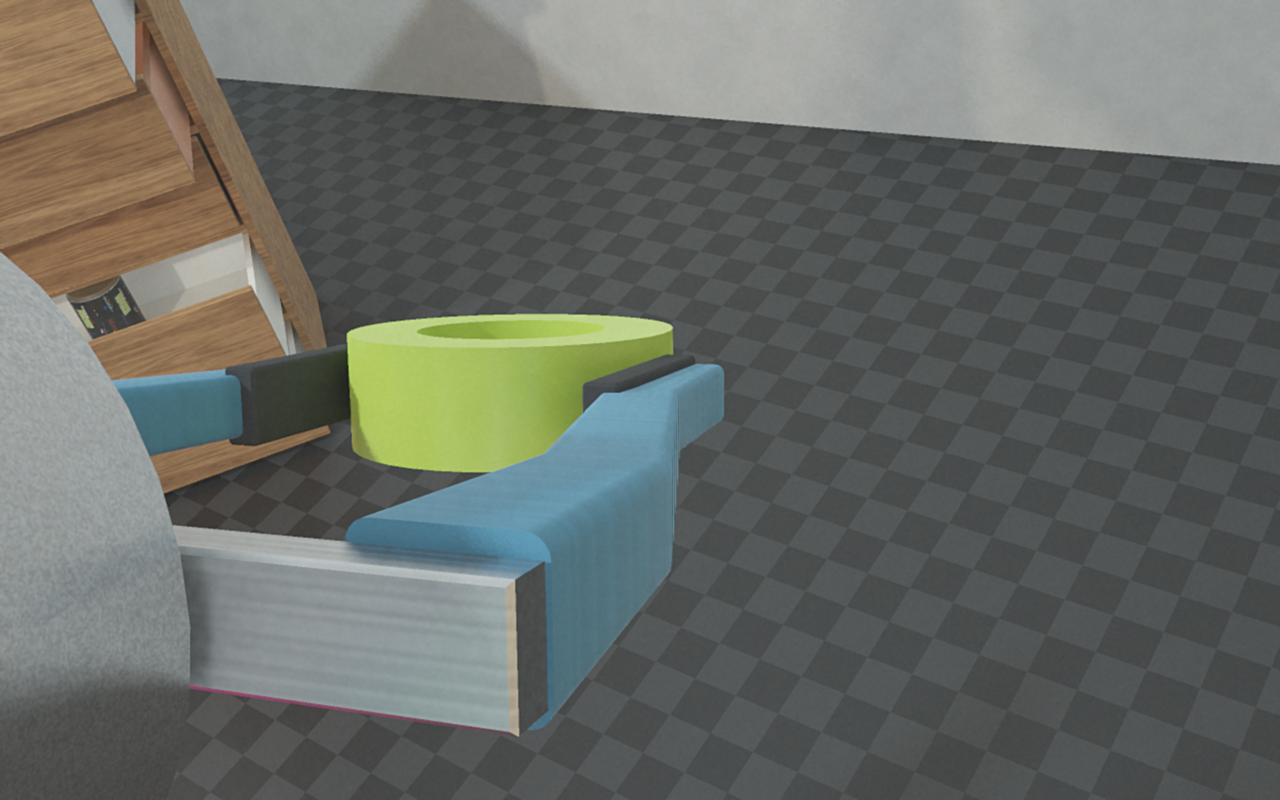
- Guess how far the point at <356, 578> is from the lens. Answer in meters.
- The z-distance from the camera to the point at <356, 578> is 0.10 meters.
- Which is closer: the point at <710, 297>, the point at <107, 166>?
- Of the point at <710, 297> and the point at <107, 166>, the one in front from the camera's view is the point at <107, 166>.
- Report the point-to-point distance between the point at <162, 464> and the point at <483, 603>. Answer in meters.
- Between the point at <162, 464> and the point at <483, 603>, the distance is 1.81 meters.
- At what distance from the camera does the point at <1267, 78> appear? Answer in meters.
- Measured from the camera, the point at <1267, 78> is 1.79 meters away.
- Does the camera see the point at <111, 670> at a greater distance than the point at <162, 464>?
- No
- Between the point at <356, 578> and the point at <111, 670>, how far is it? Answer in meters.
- The estimated distance from the point at <356, 578> to the point at <111, 670> is 0.02 meters.
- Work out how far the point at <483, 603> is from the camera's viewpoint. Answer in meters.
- The distance from the camera to the point at <483, 603> is 0.09 meters.
